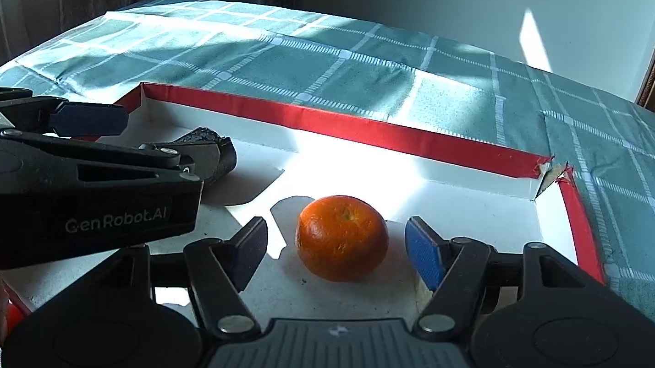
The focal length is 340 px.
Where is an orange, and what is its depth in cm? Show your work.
Location: (341, 240)
Endpoints: (296, 238), (388, 238)
Span in pixels = 388 - 296 = 92 px
Actual span ≈ 4.2 cm
Distance from the camera = focal length · actual span / span in pixels = 340 · 4.2 / 92 = 15.5 cm
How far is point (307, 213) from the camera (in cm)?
15.8
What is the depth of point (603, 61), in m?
0.70
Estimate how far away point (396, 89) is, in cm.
33.4
